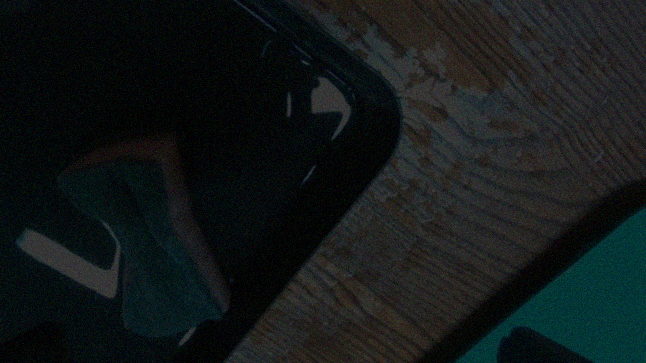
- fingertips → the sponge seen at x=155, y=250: 11 centimeters
